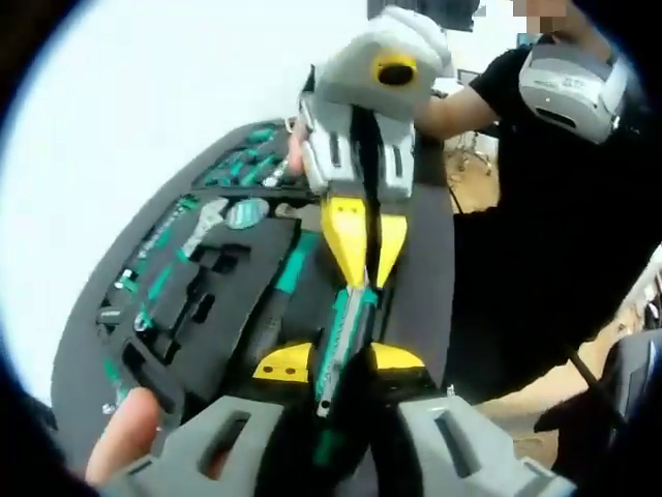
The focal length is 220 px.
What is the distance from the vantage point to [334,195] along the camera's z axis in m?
0.129

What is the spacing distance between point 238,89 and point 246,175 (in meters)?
0.612

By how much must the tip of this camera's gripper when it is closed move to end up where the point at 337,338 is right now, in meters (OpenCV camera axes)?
(0.004, 0.004, 0.001)

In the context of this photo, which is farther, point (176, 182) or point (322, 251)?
point (176, 182)

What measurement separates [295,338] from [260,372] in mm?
67

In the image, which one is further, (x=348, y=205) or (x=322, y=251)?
(x=322, y=251)

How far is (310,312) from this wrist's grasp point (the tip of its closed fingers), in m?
0.034

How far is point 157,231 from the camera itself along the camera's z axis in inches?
9.99

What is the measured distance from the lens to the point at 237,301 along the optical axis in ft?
0.542

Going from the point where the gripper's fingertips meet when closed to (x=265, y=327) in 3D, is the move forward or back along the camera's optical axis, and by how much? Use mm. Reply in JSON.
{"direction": "forward", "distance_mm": 27}

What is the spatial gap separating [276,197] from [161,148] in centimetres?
50.6

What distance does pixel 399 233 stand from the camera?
5.56 inches

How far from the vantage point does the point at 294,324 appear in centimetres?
14.9

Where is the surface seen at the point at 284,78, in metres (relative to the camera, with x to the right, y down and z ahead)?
(-0.250, -0.843, 0.826)

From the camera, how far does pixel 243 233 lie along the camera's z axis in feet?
0.711

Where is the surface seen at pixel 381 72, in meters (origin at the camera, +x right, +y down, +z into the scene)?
(0.027, -0.102, 0.095)

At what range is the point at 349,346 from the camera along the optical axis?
0.122 m

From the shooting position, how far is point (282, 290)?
0.563 ft

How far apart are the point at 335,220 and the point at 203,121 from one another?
0.711 meters

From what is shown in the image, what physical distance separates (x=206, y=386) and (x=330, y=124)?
0.205m

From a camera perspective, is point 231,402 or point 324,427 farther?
point 324,427

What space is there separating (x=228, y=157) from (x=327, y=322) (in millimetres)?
403

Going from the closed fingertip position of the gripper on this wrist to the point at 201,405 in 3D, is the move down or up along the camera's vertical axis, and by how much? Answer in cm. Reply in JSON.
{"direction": "down", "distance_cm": 6.4}

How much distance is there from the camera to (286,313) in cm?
15.7

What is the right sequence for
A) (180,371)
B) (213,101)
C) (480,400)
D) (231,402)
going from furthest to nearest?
(213,101) → (480,400) → (180,371) → (231,402)

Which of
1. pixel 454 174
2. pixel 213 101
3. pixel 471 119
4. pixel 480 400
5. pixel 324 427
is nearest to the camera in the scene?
pixel 324 427

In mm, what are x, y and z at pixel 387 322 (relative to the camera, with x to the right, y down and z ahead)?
(35, 50, 139)
